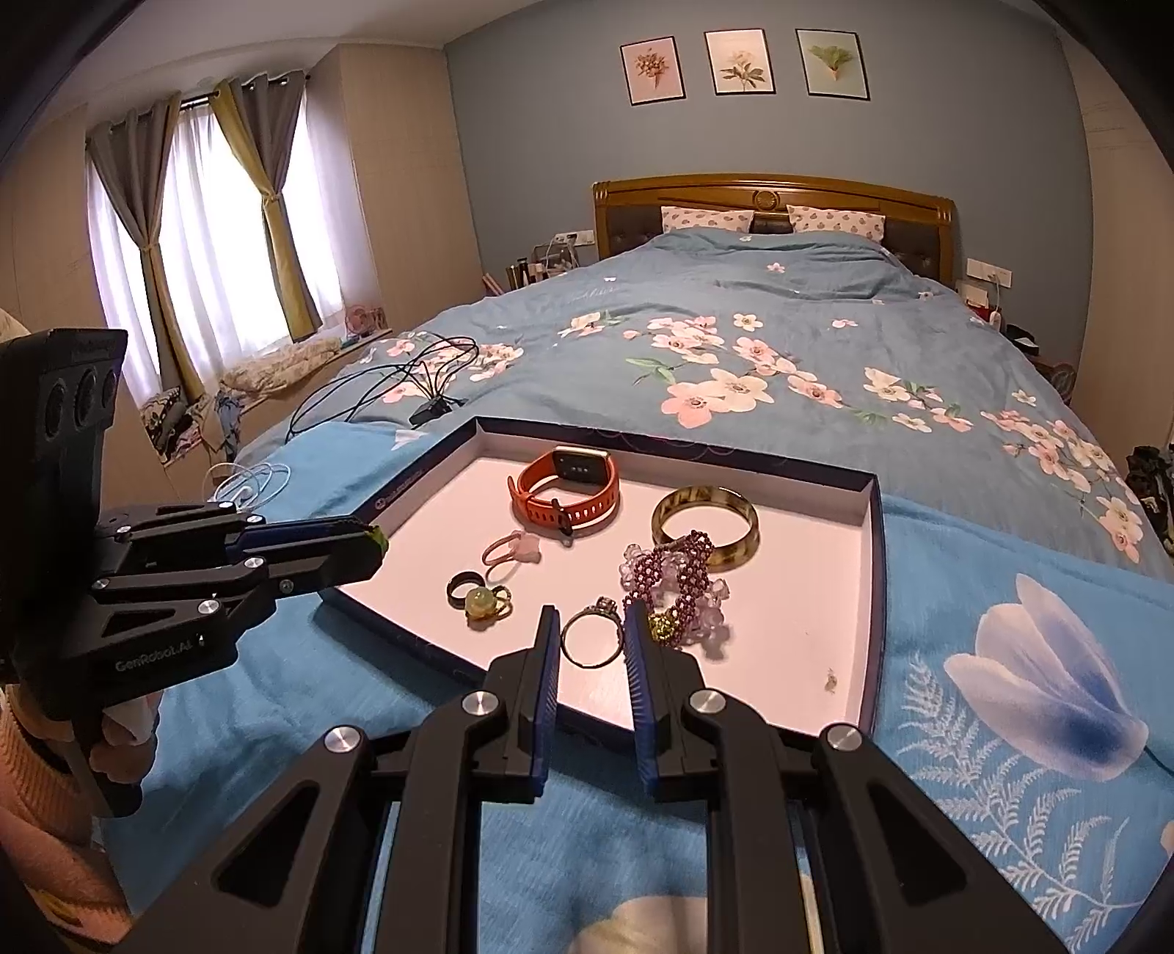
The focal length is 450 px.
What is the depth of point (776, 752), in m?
0.066
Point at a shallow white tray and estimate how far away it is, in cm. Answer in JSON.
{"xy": [797, 654], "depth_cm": 18.1}
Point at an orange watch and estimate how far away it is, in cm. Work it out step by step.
Pixel: (580, 465)
Edges: (523, 517), (613, 460)
Apparent size = √((613 - 523)² + (517 - 460)²) = 107 px
Physical size ≈ 6.8 cm
Distance = focal length × physical size / apparent size = 450 × 6.8 / 107 = 28.6 cm
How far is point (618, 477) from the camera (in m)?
0.307
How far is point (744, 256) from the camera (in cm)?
144.0
